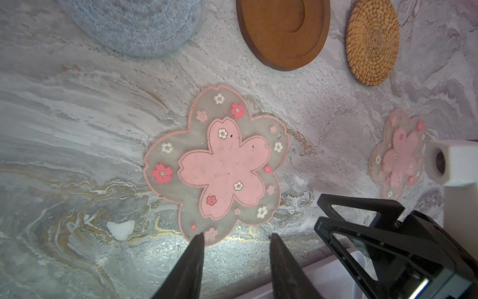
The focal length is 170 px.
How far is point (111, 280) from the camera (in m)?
0.15
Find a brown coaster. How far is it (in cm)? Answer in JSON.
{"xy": [284, 27], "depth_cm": 17.4}
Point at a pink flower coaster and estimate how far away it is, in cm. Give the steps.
Location: (211, 167)
Opposite edges: (178, 217), (272, 116)
Apparent span = √((272 - 178)² + (217 - 116)²) = 138 px
True span ≈ 13.8 cm
Depth = focal length × true span / apparent span = 170 × 13.8 / 138 = 17.0 cm
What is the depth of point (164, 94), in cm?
14.9
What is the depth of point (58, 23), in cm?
11.9
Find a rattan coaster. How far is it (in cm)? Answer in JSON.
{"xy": [372, 30], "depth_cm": 22.1}
